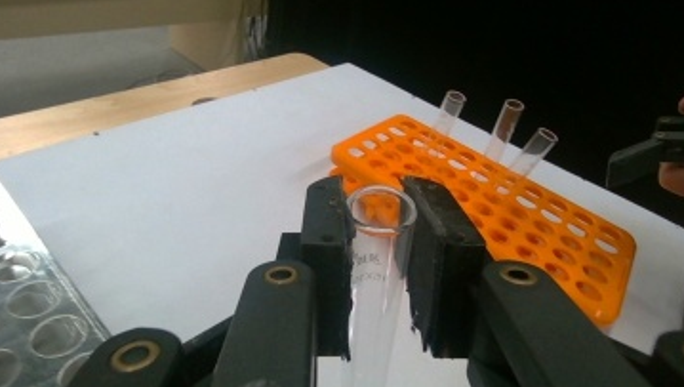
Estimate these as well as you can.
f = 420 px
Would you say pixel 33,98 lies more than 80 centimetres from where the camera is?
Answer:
yes
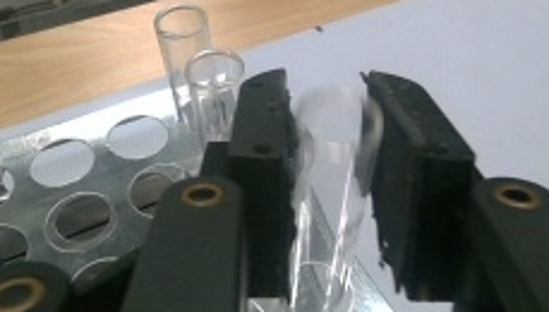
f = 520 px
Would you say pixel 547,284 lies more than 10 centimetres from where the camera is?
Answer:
no
